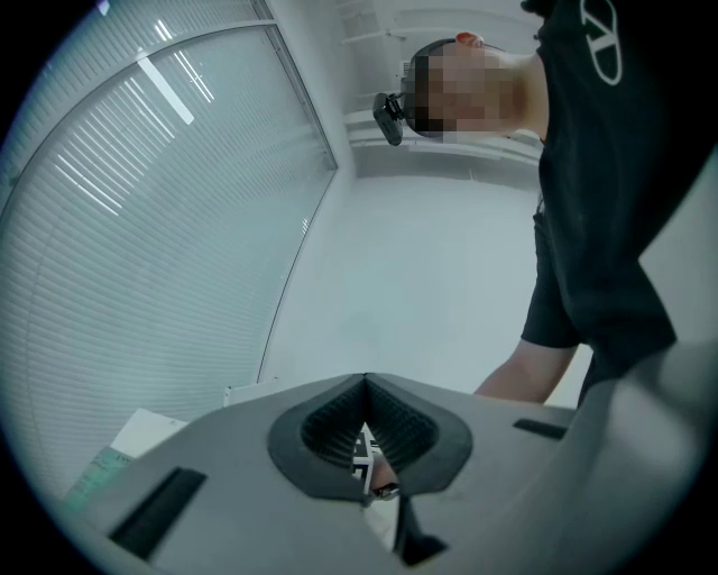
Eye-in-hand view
How far away does the surface at (223, 251) sit from the point where this was shot?
(A) 0.518 m (B) 1.089 m
Answer:
(A) 0.518 m
Compute the depth of the surface at (309, 366) in camera coordinates.
(A) 1.473 m (B) 0.879 m
Answer:
(B) 0.879 m
need distance the surface at (423, 364) to the surface at (475, 283)
(A) 0.517 m (B) 0.356 m
Answer:
(A) 0.517 m
i need the depth for the surface at (392, 161)
(A) 1.938 m (B) 1.341 m
Answer:
(B) 1.341 m
Looking at this photo, what's the depth of the surface at (273, 283)?
(A) 0.081 m (B) 0.362 m (C) 0.172 m (D) 0.764 m
Answer:
(D) 0.764 m
